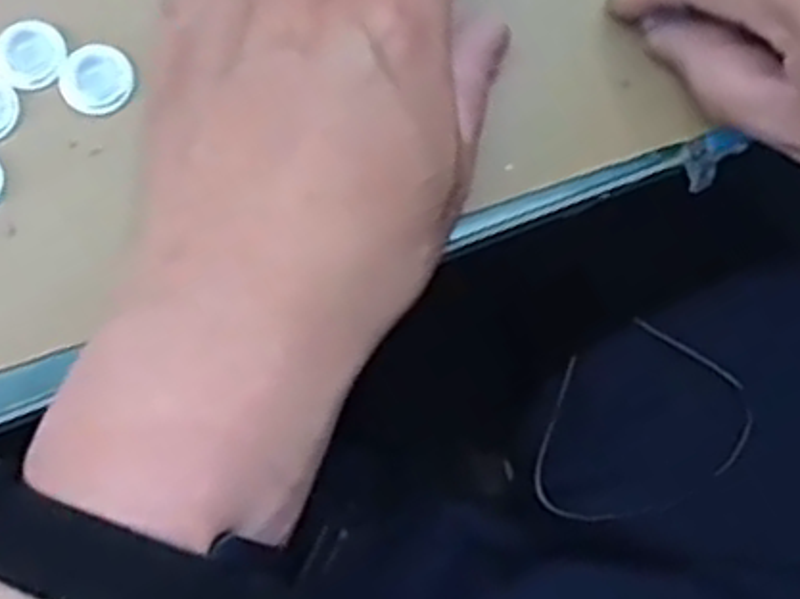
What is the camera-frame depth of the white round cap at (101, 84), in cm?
36.7
